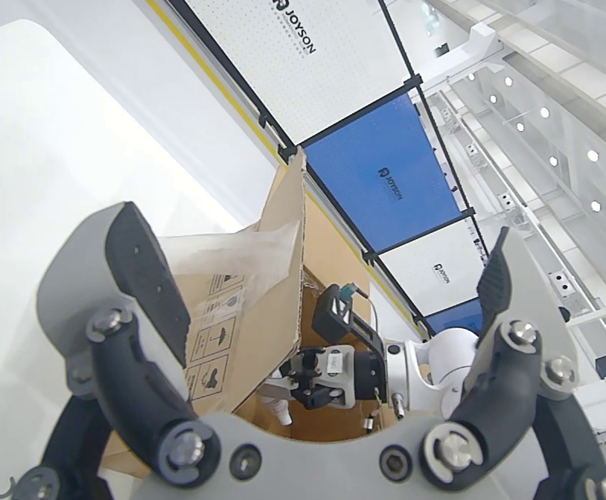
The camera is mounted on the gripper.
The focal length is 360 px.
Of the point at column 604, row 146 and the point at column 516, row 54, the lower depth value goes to the point at column 604, row 146.
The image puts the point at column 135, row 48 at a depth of 1.66 meters.
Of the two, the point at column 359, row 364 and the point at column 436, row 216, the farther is the point at column 436, row 216.
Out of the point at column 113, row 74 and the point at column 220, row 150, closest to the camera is the point at column 113, row 74.
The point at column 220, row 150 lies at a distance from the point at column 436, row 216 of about 2.09 meters.
